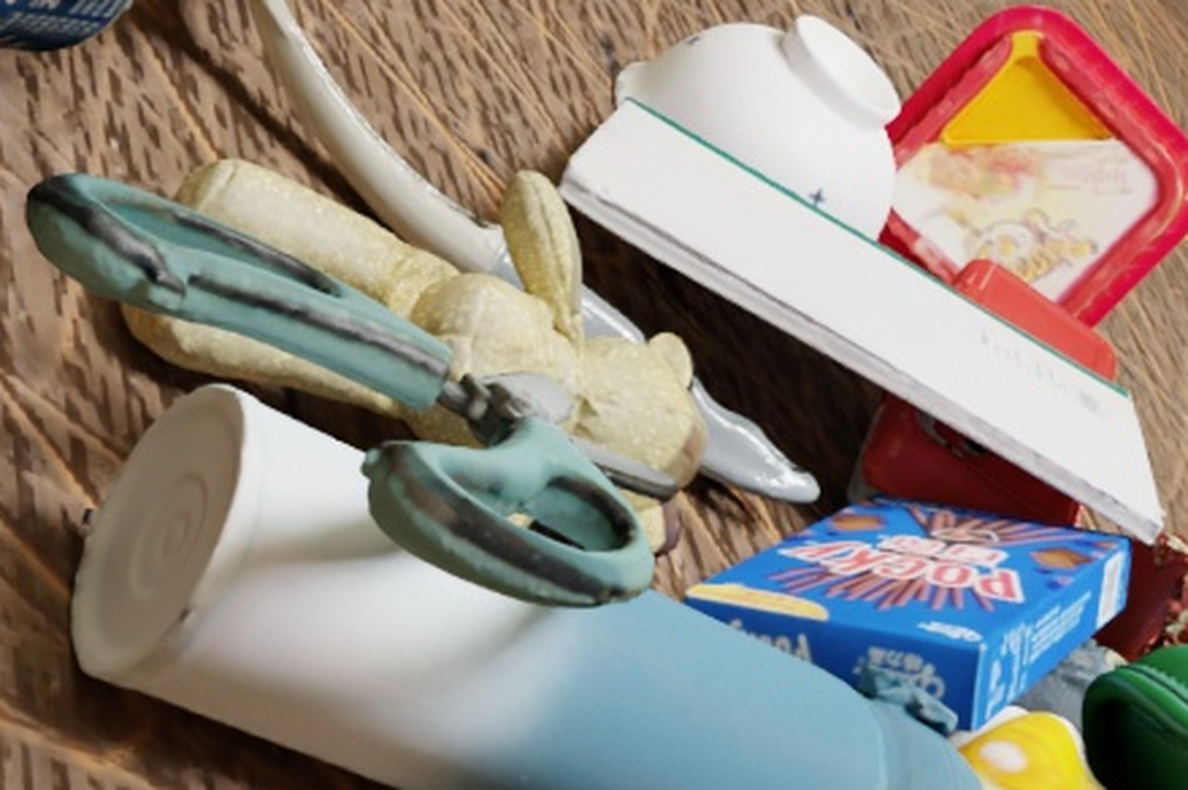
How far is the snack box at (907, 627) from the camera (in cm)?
70.9
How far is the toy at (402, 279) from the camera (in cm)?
62.6
